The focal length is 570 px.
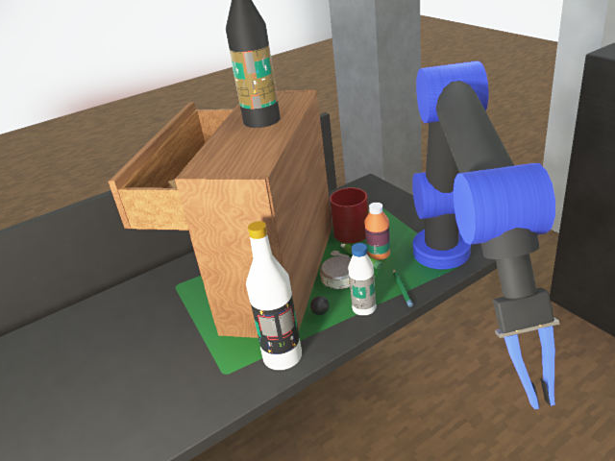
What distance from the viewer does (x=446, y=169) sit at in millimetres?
1143

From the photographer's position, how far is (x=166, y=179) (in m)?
1.211

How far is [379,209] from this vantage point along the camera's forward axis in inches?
50.23

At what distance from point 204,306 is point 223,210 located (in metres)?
0.344

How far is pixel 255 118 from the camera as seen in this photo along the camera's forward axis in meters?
1.126

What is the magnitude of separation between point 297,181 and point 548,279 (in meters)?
1.875

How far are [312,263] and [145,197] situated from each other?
40.1 centimetres

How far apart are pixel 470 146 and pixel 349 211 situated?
0.529m

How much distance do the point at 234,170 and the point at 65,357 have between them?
1.806 feet

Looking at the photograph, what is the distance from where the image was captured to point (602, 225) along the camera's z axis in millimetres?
2087

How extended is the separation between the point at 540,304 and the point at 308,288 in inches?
22.09

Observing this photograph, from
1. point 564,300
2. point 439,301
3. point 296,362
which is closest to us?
point 296,362

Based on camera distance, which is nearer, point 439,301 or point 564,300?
point 439,301

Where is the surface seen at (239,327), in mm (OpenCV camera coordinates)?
(-136, 194, 1159)

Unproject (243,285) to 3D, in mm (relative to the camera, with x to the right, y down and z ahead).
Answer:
(-121, 105, 1093)

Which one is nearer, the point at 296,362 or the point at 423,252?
the point at 296,362

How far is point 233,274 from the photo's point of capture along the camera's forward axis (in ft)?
3.549

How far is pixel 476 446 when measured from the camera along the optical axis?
75.93 inches

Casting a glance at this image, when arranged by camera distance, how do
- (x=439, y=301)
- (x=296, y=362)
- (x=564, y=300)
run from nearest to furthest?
(x=296, y=362) → (x=439, y=301) → (x=564, y=300)

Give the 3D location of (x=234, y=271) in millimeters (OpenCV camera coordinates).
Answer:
(-135, 76, 1077)

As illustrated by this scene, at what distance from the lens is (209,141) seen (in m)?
1.106

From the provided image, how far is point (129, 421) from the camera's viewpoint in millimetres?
1030
